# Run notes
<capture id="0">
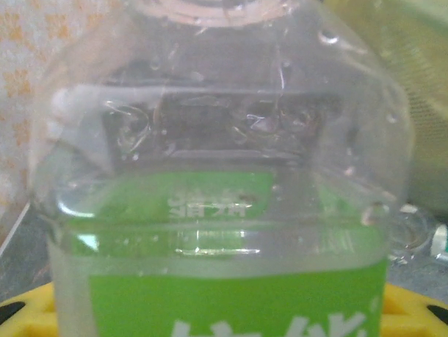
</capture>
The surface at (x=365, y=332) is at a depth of 5.8 centimeters.
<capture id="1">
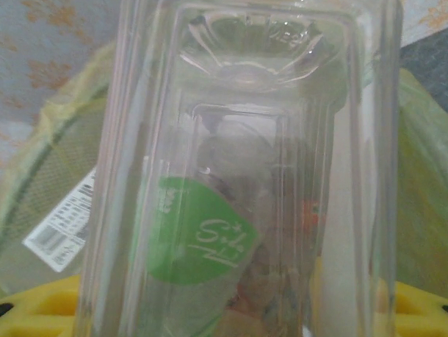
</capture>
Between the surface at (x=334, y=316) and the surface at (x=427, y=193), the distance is 7.0 centimeters.
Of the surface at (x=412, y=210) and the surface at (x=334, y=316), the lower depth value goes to the surface at (x=334, y=316).
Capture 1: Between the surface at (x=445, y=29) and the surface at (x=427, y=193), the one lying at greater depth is the surface at (x=445, y=29).
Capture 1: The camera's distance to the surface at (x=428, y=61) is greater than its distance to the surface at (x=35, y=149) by 20.9 centimeters.
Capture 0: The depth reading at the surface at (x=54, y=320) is 5.8 centimeters.
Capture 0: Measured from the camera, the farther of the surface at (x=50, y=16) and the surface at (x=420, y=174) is the surface at (x=50, y=16).
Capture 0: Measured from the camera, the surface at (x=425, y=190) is 26.5 centimeters away.
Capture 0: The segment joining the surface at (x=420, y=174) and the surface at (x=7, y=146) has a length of 66.3 centimeters.
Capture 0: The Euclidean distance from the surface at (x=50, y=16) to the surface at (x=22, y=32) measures 6.8 centimeters.
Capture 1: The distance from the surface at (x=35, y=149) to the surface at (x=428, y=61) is 49.7 centimeters.
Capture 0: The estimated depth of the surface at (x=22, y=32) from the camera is 52.2 centimeters.
